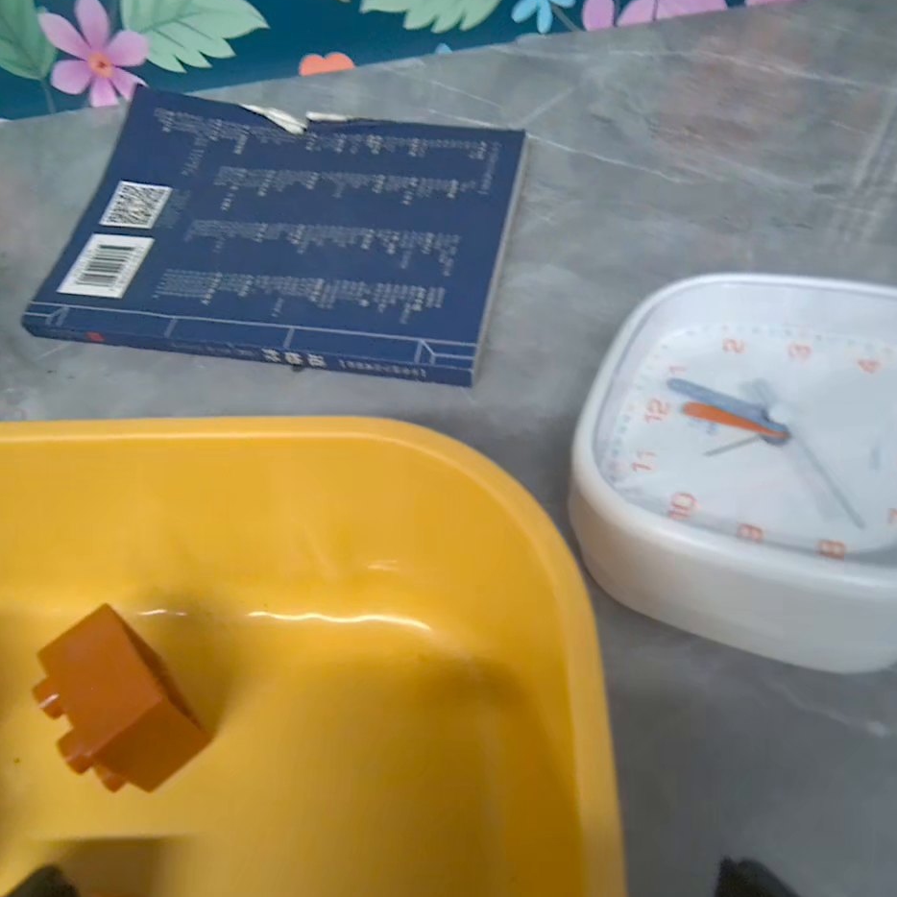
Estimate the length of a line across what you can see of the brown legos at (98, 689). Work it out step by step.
Physical size ≈ 4.3 cm
Edges: (61, 635), (161, 782)
Apparent size = sqrt((161 - 61)^2 + (782 - 635)^2) = 178 px
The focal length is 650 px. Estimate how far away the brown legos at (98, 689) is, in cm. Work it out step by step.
Depth = focal length * physical size / apparent size = 650 * 4.3 / 178 = 15.7 cm
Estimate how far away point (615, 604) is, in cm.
17.7
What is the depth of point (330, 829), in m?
0.158
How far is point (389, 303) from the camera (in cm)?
24.5
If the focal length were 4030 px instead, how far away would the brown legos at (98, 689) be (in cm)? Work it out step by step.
Depth = focal length * physical size / apparent size = 4030 * 4.3 / 178 = 97.4 cm
